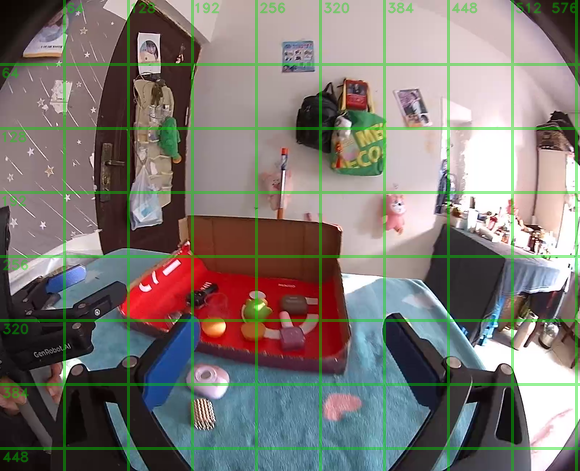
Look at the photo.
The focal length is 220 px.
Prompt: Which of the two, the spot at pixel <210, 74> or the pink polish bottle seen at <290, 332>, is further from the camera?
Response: The spot at pixel <210, 74>

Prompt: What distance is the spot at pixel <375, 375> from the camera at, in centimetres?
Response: 26 cm

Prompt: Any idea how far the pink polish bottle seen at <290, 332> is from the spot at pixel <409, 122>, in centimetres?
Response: 146 cm

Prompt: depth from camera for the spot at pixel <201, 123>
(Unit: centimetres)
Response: 124 cm

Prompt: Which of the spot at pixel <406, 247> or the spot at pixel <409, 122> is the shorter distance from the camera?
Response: The spot at pixel <409, 122>

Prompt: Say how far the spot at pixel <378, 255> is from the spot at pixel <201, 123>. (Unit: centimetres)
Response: 152 cm

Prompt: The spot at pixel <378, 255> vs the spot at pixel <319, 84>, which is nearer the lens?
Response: The spot at pixel <319, 84>

